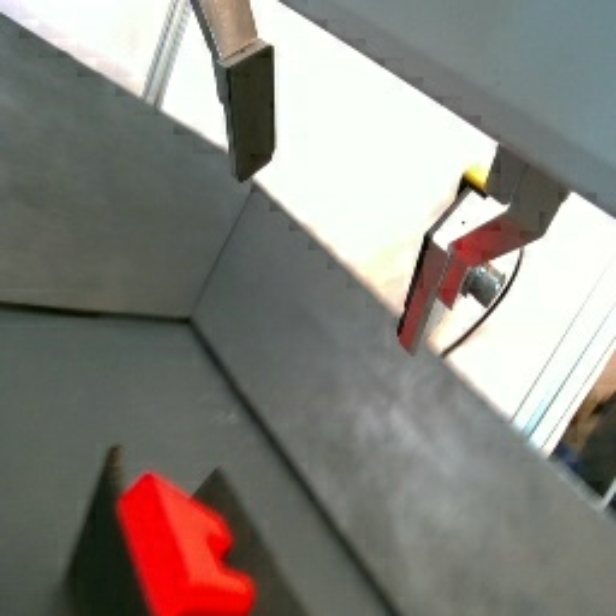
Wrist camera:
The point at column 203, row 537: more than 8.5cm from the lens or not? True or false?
True.
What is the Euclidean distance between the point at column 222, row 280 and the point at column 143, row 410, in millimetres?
About 210mm.
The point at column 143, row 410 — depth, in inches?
About 13.6in.
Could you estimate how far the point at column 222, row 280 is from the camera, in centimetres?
About 52.6cm.
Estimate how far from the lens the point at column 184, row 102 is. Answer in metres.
About 0.892m.
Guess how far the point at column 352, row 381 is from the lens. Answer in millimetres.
About 444mm.
